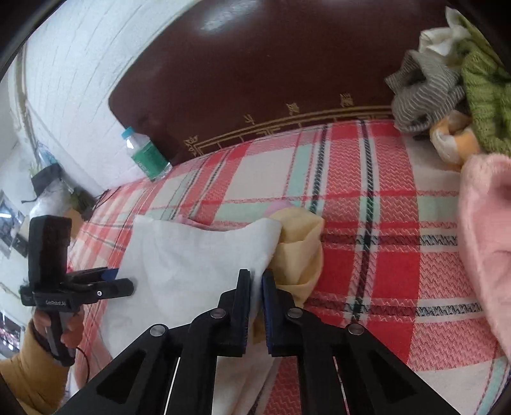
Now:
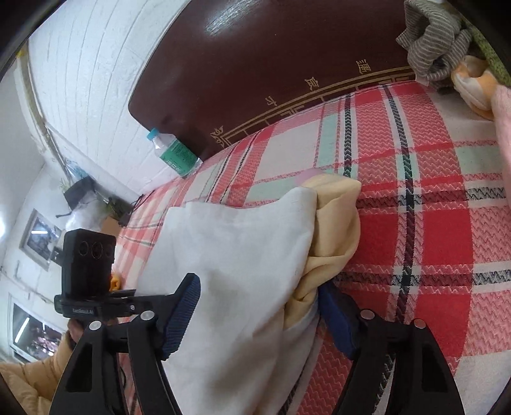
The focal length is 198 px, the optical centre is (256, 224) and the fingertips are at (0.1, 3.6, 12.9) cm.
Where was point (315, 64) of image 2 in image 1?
[300, 90]
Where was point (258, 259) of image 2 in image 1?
[225, 281]
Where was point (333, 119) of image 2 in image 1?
[307, 150]
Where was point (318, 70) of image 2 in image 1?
[302, 97]
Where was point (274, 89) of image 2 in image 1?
[254, 108]
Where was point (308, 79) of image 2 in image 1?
[290, 104]
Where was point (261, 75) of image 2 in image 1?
[244, 92]
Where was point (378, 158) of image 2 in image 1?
[344, 197]
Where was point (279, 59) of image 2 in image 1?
[266, 80]
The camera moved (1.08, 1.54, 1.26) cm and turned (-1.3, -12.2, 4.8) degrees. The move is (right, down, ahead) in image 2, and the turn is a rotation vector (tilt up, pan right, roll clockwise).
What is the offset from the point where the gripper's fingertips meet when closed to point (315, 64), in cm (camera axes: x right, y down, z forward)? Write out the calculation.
In image 1: (300, 90)
Lens distortion: too large to triangulate
Depth by eye ≈ 17.2 cm
Right of the camera ≈ 7.2 cm
Down from the camera ≈ -19.4 cm
Offset = (right, down, depth) - fingertips = (7.2, -19.4, 17.2) - (0.1, 3.6, 12.9) = (7.1, -23.0, 4.3) cm
Between the fingers? no
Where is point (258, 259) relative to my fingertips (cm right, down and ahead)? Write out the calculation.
In image 1: (225, 281)
Lens distortion: too large to triangulate
Depth by eye ≈ 11.9 cm
Right of the camera = (x - centre x) × depth / focal length = (258 - 256) × 11.9 / 198 = 0.1 cm
Down from the camera = (y - centre y) × depth / focal length = (259 - 224) × 11.9 / 198 = 2.1 cm
Offset = (right, down, depth) - fingertips = (0.1, 2.1, 11.9) - (0.1, 3.6, 12.9) = (0.0, -1.5, -1.0) cm
Between the fingers? maybe
